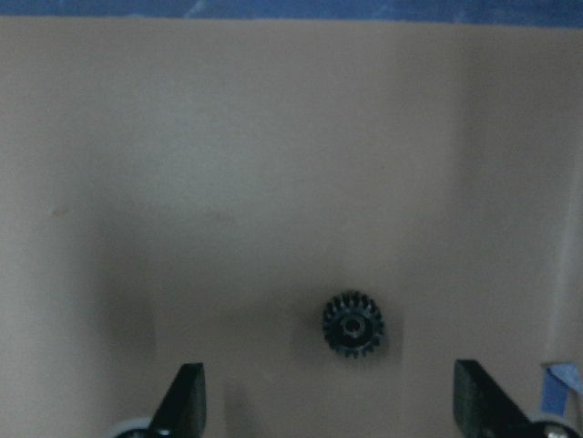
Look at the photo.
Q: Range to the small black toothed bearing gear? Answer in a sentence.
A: The z-distance from the camera to the small black toothed bearing gear is 0.159 m.
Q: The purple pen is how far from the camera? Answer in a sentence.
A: I can't see the purple pen here.
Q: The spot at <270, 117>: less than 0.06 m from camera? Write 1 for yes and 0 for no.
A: 0
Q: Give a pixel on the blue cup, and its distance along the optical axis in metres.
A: The camera can't see the blue cup from here.
